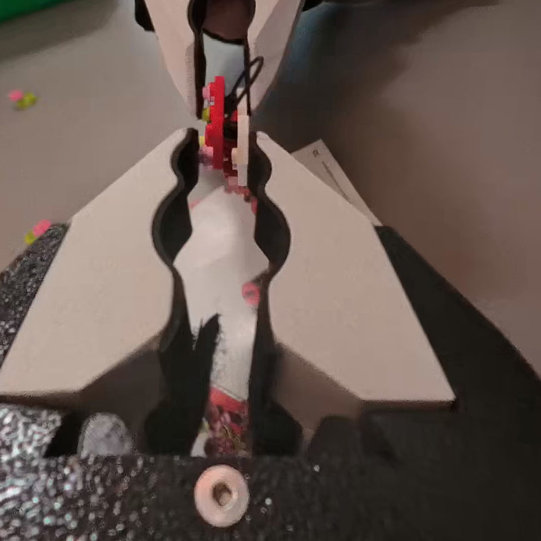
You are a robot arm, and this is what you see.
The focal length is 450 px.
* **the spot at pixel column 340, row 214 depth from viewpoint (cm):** 10.0
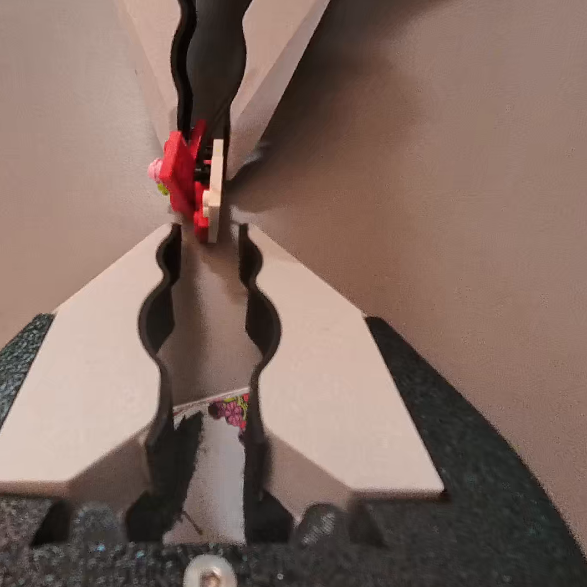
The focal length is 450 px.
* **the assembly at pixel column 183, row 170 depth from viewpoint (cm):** 13.6
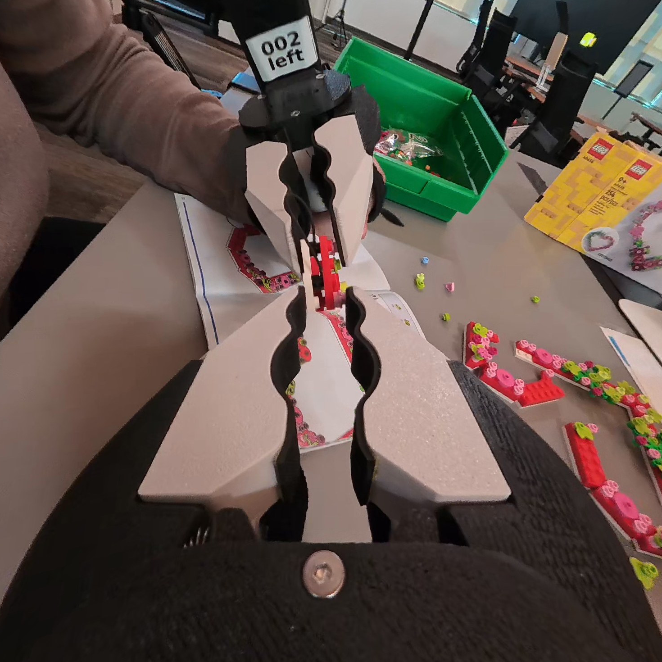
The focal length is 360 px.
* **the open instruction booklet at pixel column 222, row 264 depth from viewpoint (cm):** 28.1
